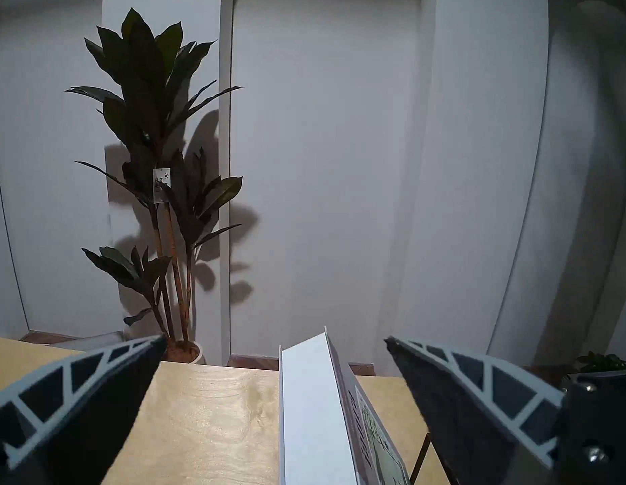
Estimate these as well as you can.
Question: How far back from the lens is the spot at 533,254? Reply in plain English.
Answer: From the lens, the spot at 533,254 is about 1.63 metres away.

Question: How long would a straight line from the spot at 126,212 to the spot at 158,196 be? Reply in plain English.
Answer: The vector from the spot at 126,212 to the spot at 158,196 has a length of 0.32 metres.

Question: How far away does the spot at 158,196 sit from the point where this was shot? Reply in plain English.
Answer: The image puts the spot at 158,196 at a depth of 1.13 metres.

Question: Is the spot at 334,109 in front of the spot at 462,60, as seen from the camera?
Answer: No.

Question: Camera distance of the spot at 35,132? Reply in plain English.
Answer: In this image, the depth of the spot at 35,132 is roughly 1.38 metres.

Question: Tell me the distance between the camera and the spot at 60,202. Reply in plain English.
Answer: From the lens, the spot at 60,202 is about 1.49 metres away.

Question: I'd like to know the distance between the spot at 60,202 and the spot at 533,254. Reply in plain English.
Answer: Going straight from the spot at 60,202 to the spot at 533,254 covers 2.43 metres.

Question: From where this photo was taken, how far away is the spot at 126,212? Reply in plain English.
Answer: From the viewpoint of this photo, the spot at 126,212 is 1.33 metres away.

